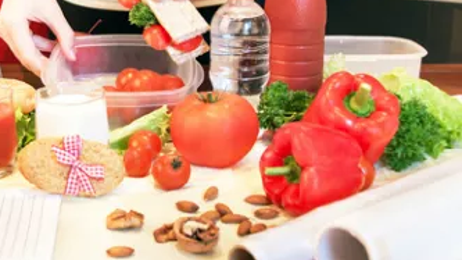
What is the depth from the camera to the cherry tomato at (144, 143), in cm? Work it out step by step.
Edges: (131, 135), (161, 149)
Actual size parallel to the image plane ≈ 4.5 cm
Apparent size = √((161 − 131)² + (149 − 135)²) = 33 px
Focal length ≈ 870 px
Depth = focal length × actual size ÷ apparent size = 870 × 4.5 ÷ 33 = 118.6 cm
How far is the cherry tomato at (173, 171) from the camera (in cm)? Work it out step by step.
Edges: (150, 171), (190, 171)
Actual size parallel to the image plane ≈ 5.0 cm
Apparent size = 190 − 150 = 40 px
Depth = focal length × actual size ÷ apparent size = 870 × 5.0 ÷ 40 = 108.8 cm
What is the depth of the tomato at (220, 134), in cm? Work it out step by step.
Edges: (169, 129), (259, 129)
Actual size parallel to the image plane ≈ 11.9 cm
Apparent size = 259 − 169 = 90 px
Depth = focal length × actual size ÷ apparent size = 870 × 11.9 ÷ 90 = 115.0 cm
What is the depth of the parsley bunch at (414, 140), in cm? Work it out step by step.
Edges: (382, 163), (435, 117)
Actual size parallel to the image plane ≈ 9.1 cm
Apparent size = √((435 − 382)² + (163 − 117)²) = 70 px
Depth = focal length × actual size ÷ apparent size = 870 × 9.1 ÷ 70 = 113.1 cm
